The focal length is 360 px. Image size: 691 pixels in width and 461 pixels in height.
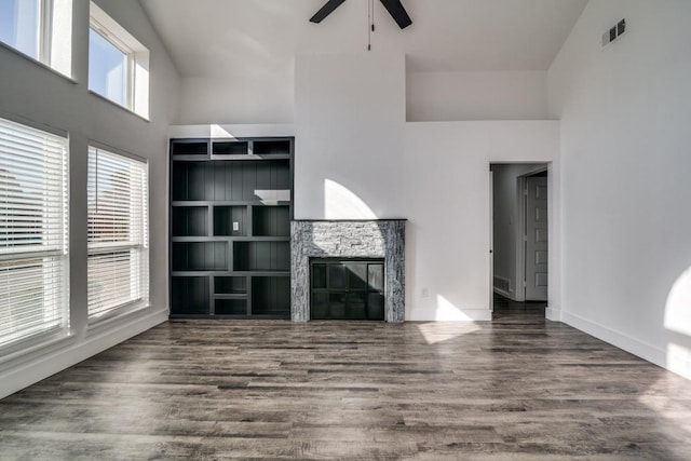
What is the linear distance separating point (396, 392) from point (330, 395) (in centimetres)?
50

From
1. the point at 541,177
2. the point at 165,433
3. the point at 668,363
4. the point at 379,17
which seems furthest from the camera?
the point at 541,177

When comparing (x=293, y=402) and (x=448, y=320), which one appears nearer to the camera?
(x=293, y=402)

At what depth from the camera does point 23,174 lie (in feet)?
9.39

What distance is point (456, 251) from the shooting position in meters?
4.86

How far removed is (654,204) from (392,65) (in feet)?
11.0

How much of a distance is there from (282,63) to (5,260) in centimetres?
386

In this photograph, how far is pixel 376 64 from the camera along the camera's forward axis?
4.89 meters

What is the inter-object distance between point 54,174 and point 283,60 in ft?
10.3

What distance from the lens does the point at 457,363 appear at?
3.34 m

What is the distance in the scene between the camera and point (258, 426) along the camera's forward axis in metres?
2.27

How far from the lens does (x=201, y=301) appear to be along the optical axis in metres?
5.29

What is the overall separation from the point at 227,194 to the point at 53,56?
2408 millimetres

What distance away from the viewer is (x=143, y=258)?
14.7 ft

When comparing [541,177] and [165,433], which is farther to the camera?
[541,177]

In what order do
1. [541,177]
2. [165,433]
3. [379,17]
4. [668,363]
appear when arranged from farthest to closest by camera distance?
[541,177]
[379,17]
[668,363]
[165,433]

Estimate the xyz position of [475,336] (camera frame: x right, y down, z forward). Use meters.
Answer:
(1.50, 1.22, 4.18)

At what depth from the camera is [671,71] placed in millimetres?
3158

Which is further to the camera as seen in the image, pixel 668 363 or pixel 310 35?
pixel 310 35

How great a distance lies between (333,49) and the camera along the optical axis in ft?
15.9

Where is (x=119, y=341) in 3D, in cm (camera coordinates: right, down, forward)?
(-246, 121, 395)

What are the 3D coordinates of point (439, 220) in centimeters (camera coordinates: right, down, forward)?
(127, -13, 488)

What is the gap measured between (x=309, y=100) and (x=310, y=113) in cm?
18
